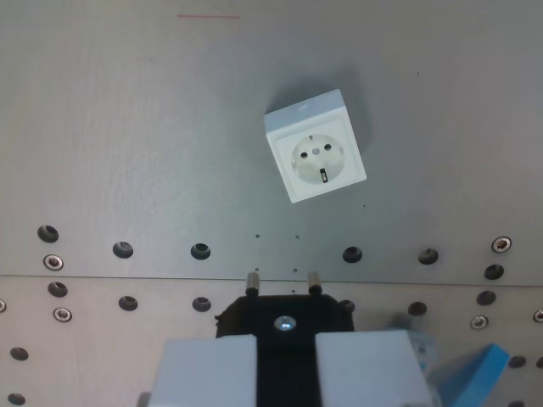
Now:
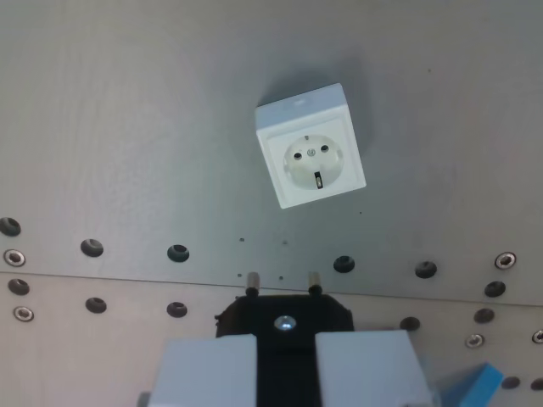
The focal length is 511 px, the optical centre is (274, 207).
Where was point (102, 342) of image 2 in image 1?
[134, 338]
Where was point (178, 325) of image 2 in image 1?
[203, 319]
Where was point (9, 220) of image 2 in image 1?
[47, 228]
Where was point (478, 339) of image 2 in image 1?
[483, 321]
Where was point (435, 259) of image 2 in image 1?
[435, 246]
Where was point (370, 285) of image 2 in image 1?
[377, 273]
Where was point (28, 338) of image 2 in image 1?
[66, 338]
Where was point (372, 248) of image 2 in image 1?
[377, 238]
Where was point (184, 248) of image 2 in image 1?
[206, 247]
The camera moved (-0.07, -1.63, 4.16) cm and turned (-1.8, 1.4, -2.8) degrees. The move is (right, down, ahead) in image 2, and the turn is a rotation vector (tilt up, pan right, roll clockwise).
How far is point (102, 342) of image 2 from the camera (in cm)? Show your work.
Same point in image 1: (134, 338)
Lens distortion: small
Without the rotation = (134, 338) rotated by (1.8, -1.4, 2.8) degrees = (116, 315)
Parallax in y = 315 - 342 = -27 px
Pixels from centre = 315 - 207 = 108 px
Depth = (focal length × move down - pixels from centre × move ahead) / parallax = (511 × (-1.63) - 108 × 4.16) / (-27) = (-832.93 - 449.28) / (-27) = -1282.21 / (-27) = 47.5 cm
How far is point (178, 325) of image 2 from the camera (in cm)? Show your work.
Same point in image 1: (203, 319)
Lens distortion: small
Without the rotation = (203, 319) rotated by (1.8, -1.4, 2.8) degrees = (186, 299)
Parallax in y = 299 - 325 = -26 px
Pixels from centre = 299 - 207 = 92 px
Depth = (focal length × move down - pixels from centre × move ahead) / parallax = (511 × (-1.63) - 92 × 4.16) / (-26) = (-832.93 - 382.72) / (-26) = -1215.65 / (-26) = 46.8 cm
